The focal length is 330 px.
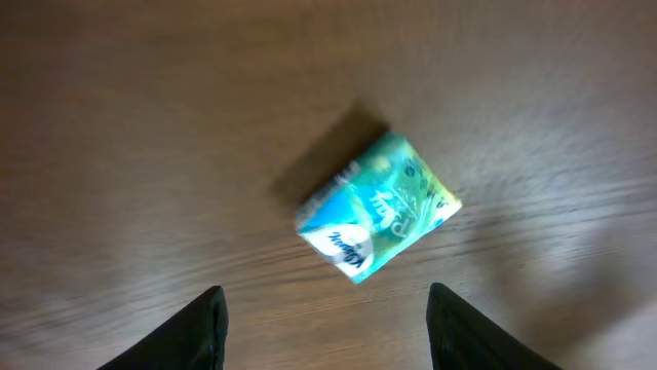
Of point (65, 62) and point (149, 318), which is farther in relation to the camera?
point (149, 318)

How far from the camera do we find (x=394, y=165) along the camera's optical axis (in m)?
0.162

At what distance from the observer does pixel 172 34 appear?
156 millimetres

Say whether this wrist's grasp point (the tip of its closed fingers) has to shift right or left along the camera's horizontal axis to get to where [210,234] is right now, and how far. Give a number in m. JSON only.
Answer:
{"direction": "left", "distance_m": 0.070}

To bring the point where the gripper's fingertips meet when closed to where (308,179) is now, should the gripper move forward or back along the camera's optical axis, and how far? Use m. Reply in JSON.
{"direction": "forward", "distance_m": 0.096}

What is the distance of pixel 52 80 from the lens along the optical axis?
0.160 m

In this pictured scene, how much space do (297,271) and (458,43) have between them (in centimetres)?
16.2

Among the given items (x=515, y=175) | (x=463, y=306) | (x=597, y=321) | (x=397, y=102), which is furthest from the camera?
(x=597, y=321)

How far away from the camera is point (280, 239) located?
8.13 inches

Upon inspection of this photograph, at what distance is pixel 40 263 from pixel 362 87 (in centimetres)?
21.8

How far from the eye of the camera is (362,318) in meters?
0.238

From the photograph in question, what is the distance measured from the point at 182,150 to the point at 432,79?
138mm

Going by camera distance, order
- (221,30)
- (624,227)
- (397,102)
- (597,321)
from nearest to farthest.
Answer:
(221,30) < (397,102) < (624,227) < (597,321)

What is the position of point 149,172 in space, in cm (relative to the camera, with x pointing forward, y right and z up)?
(18.2, -9.9, 0.7)

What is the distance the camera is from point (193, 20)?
0.154 metres

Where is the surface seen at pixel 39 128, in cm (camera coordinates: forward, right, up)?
(16.8, -14.8, 2.9)

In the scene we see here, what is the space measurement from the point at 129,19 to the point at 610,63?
0.244 m

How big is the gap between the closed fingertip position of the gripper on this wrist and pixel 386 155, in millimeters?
87

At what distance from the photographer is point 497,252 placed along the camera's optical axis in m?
0.224

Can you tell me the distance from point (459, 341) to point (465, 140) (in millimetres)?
140

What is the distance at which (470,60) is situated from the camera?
17.1 centimetres

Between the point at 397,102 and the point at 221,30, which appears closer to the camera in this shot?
the point at 221,30

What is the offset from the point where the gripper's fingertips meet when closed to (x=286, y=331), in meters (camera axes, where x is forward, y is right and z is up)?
(0.142, -0.029, -0.070)

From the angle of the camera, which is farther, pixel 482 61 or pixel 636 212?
pixel 636 212

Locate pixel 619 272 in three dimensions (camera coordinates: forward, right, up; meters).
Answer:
(0.241, 0.212, -0.064)

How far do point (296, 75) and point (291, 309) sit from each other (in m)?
0.155

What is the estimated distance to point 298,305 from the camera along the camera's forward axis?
0.750 ft
